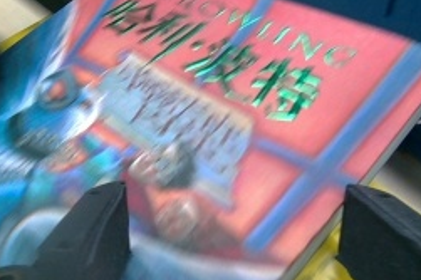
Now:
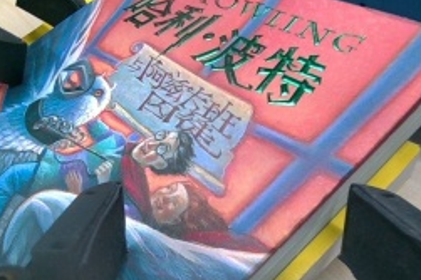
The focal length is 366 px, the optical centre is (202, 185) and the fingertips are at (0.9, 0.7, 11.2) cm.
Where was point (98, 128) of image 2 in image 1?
[89, 142]
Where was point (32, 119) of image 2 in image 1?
[14, 135]
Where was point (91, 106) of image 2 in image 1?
[78, 119]
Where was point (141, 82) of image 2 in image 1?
[130, 93]
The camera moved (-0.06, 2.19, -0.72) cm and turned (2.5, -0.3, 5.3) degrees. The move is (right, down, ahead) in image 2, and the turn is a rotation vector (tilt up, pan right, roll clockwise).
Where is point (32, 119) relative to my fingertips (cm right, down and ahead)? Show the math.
In image 1: (14, 135)
Lens distortion: small
With the camera's turn undone = (14, 135) rotated by (-2.5, 0.3, -5.3) degrees = (14, 169)
Parallax in y = 169 - 119 = 50 px
Pixels from centre = 169 - 185 = -16 px
Depth = (focal length × move down - pixels from centre × move ahead) / parallax = (366 × 2.19 - (-16) × (-0.72)) / 50 = (801.54 - 11.52) / 50 = 790.02 / 50 = 15.8 cm
Right of the camera = (x - centre x) × depth / focal length = (32 - 202) × 15.8 / 366 = -7.3 cm
Down from the camera = (y - centre y) × depth / focal length = (119 - 185) × 15.8 / 366 = -2.8 cm
From the fingertips = (right, down, depth) - fingertips = (-7.3, -2.8, 15.8) - (0.9, 0.7, 11.2) = (-8.2, -3.5, 4.6) cm
If I closed now, would that point be between the fingertips? no
